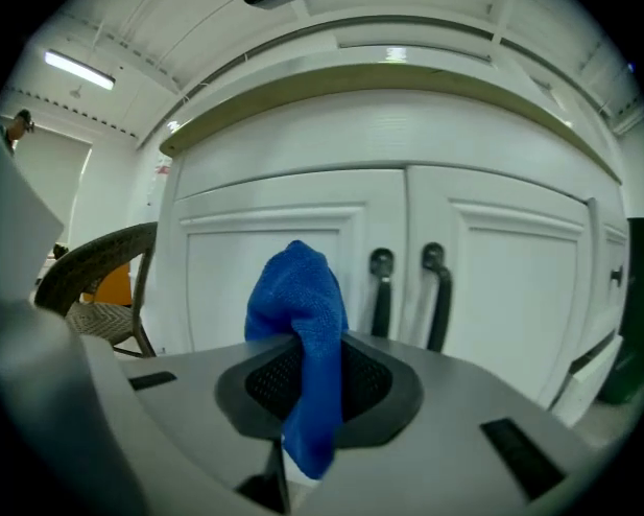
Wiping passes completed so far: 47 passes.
### Would the blue cloth at (303, 312) be farther from the viewpoint than the spot at pixel (344, 240)?
no

### For this image, determine the depth of the spot at pixel (425, 212). Tell me briefly.
Roughly 4.1 inches.

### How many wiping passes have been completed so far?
A total of 47 passes have been completed so far.

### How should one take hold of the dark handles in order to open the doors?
Grip firmly and pull outward.

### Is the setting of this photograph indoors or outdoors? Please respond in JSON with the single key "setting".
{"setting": "indoors"}

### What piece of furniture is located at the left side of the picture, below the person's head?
A woven chair.

